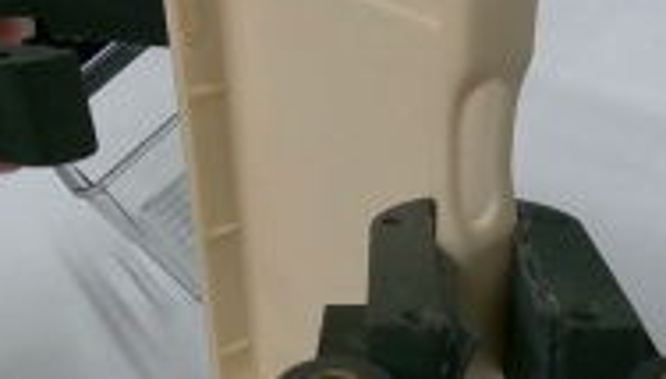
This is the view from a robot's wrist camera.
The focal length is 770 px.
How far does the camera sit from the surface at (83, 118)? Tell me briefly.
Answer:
In camera coordinates, the surface at (83, 118) has a depth of 153 millimetres.
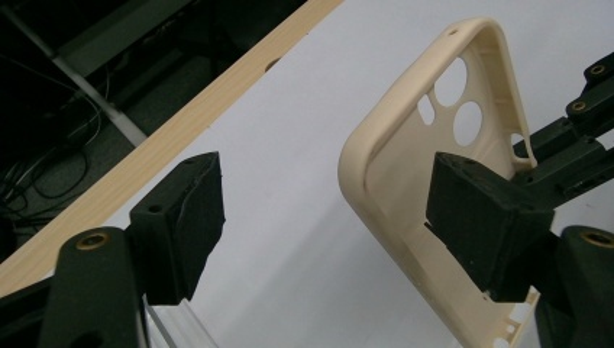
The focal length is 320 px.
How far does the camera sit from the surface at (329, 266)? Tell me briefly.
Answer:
In camera coordinates, the surface at (329, 266) has a depth of 271 millimetres.
